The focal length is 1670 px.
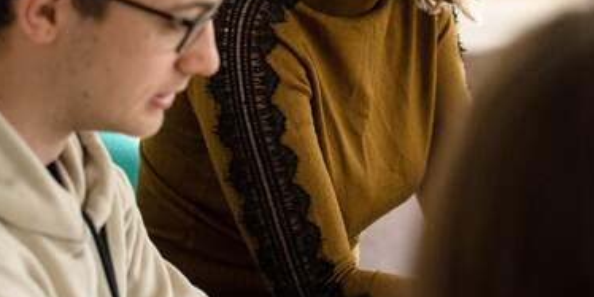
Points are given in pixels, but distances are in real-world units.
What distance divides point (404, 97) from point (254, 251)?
14.4 inches

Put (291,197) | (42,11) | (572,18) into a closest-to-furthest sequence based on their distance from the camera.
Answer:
(572,18), (42,11), (291,197)

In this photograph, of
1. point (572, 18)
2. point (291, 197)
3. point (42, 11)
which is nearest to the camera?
point (572, 18)

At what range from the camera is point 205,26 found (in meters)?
1.52

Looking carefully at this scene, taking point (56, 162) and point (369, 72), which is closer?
point (56, 162)

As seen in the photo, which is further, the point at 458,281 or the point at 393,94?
the point at 393,94

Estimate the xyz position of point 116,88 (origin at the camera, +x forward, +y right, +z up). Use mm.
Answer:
(1487, -160, 54)

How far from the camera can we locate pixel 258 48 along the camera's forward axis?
2.07 meters

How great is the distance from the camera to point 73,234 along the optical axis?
58.6 inches

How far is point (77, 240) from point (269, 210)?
1.80 feet

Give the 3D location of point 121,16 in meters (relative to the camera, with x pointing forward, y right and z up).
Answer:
(1.46, -0.15, 0.12)

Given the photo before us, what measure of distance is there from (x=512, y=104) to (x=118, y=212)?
2.75 feet

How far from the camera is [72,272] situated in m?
1.50

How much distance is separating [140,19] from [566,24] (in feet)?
2.13

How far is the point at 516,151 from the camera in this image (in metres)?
0.86

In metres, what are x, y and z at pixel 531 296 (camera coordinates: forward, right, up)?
(0.86, 0.12, -0.08)

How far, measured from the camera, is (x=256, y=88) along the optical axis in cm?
204

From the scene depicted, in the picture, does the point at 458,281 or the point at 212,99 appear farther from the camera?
the point at 212,99

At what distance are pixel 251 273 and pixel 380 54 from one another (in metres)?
0.35

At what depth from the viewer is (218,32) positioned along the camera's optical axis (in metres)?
2.06

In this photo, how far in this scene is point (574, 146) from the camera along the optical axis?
84cm

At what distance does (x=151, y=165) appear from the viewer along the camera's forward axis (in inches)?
86.4

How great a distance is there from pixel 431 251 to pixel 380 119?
4.46 feet
